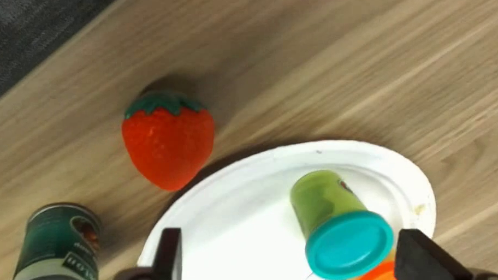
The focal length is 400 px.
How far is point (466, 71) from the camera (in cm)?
24.2
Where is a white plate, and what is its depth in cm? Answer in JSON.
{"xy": [239, 227], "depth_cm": 27.6}
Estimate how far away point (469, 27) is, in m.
0.226
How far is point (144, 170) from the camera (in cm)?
19.8
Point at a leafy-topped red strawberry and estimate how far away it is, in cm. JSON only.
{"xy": [167, 147], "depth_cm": 18.6}
